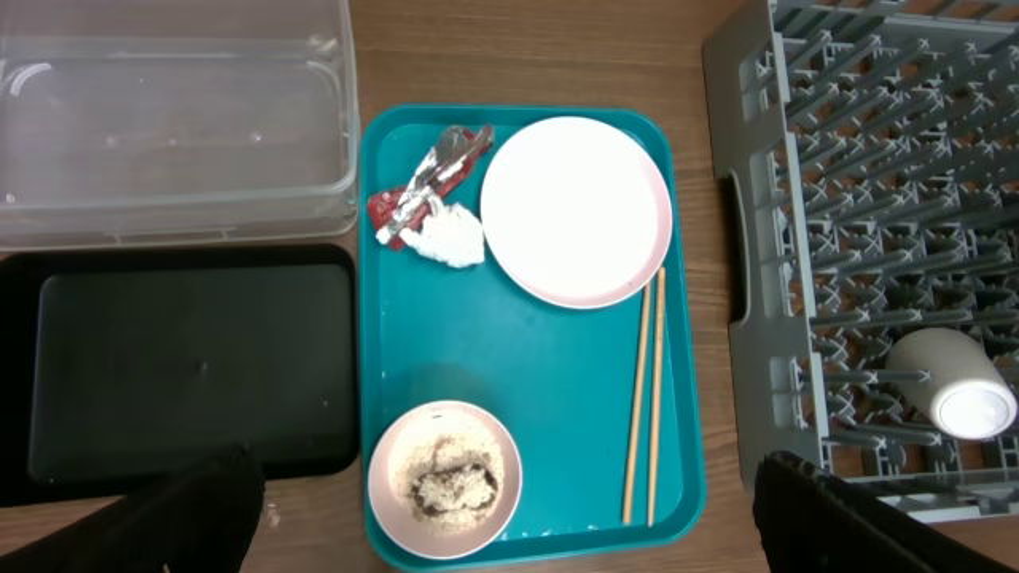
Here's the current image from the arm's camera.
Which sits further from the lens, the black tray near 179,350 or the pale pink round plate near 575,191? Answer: the pale pink round plate
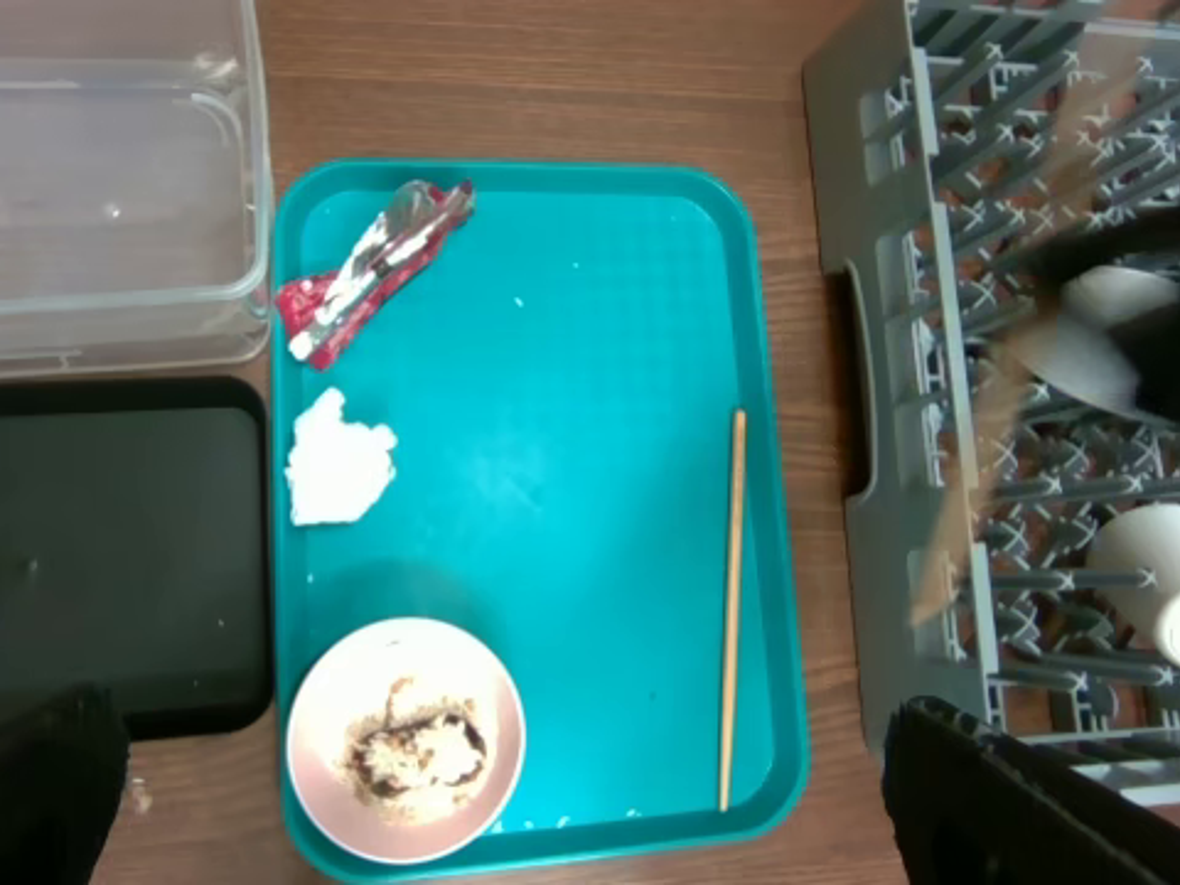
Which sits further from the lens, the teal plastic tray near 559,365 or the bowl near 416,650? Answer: the teal plastic tray
